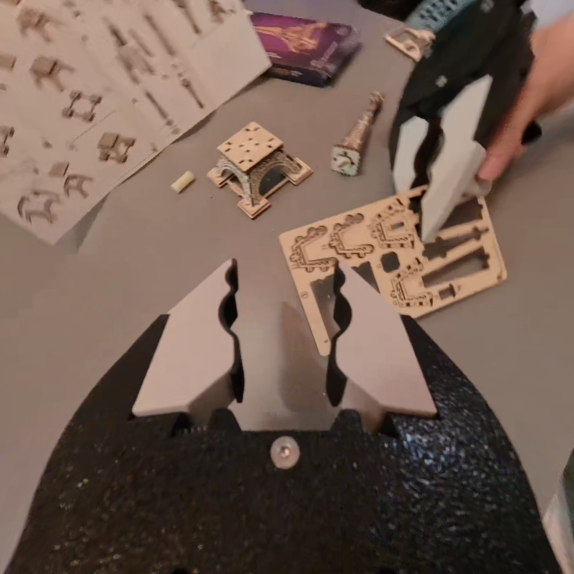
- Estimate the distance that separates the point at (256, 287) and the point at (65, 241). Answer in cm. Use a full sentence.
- Going straight from the point at (256, 287) to the point at (65, 241) covers 22.6 cm.
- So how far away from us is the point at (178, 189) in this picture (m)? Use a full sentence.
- The point at (178, 189) sits 0.264 m from the camera.
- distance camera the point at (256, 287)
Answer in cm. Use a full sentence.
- Relative to the camera, the point at (256, 287) sits at a depth of 22.0 cm.
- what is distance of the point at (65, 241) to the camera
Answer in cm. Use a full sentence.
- Relative to the camera, the point at (65, 241) sits at a depth of 26.5 cm.
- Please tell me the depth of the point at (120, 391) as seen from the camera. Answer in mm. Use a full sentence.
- Relative to the camera, the point at (120, 391) sits at a depth of 65 mm.
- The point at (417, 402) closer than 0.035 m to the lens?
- no
